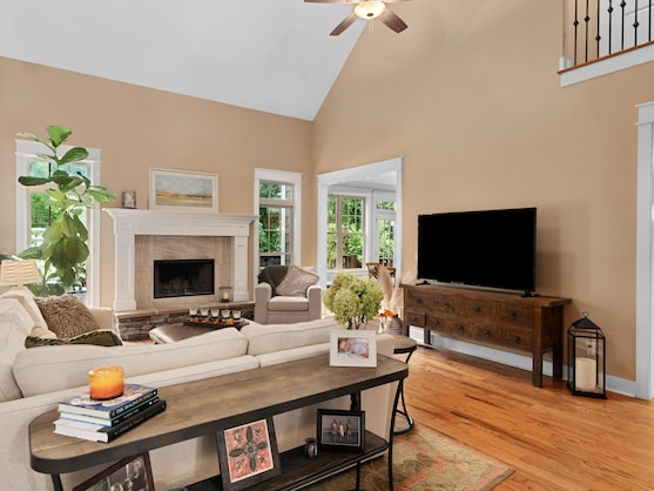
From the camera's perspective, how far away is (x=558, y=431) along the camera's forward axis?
2985 mm

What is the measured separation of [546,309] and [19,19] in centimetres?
634

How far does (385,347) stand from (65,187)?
374cm

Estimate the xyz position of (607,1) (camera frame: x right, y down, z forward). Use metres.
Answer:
(3.03, -2.64, 4.74)

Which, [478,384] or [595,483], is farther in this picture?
[478,384]

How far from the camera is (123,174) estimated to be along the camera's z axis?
18.7 ft

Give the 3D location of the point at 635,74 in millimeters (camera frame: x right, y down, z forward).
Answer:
(2569, -1424, 3659)

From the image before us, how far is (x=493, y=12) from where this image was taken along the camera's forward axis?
468 centimetres

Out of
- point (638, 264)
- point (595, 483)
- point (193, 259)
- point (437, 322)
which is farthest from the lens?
point (193, 259)

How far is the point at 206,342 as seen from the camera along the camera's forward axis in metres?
1.97

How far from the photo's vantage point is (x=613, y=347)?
3.82 metres

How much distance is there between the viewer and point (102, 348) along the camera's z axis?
68.9 inches

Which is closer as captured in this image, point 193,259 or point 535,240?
point 535,240

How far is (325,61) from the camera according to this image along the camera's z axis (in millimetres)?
6567

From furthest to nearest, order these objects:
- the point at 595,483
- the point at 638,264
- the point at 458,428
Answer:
1. the point at 638,264
2. the point at 458,428
3. the point at 595,483

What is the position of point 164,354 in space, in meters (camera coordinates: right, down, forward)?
(-0.71, 0.48, 1.84)

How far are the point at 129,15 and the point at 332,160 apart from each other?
3463 millimetres

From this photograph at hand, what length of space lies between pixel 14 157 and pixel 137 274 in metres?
2.04

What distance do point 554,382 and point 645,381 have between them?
26.4 inches

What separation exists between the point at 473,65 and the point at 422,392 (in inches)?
141

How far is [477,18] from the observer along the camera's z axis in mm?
4831

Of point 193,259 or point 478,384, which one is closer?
point 478,384

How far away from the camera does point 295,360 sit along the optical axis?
2.12 m
